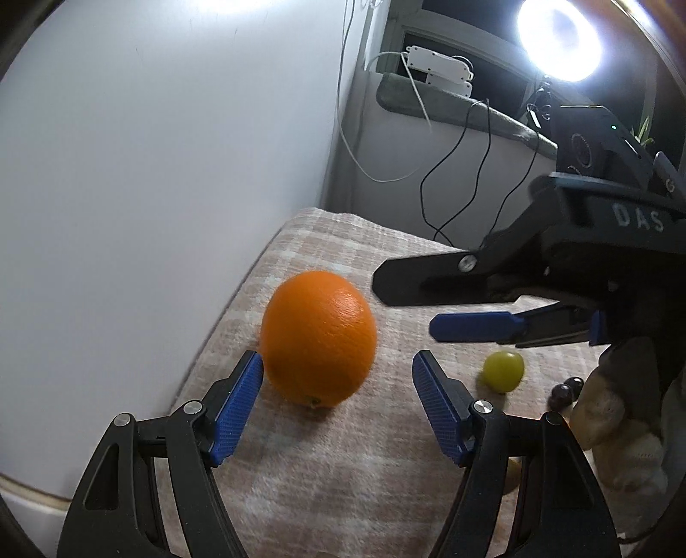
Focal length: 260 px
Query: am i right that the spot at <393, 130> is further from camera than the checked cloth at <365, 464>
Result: Yes.
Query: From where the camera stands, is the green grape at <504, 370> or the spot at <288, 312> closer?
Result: The spot at <288, 312>.
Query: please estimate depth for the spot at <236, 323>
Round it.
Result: 17 cm.
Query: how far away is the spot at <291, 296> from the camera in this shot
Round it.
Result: 13 cm.
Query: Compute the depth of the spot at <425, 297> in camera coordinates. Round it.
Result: 9 cm.
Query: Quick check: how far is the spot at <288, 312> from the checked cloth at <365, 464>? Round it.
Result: 9 cm.
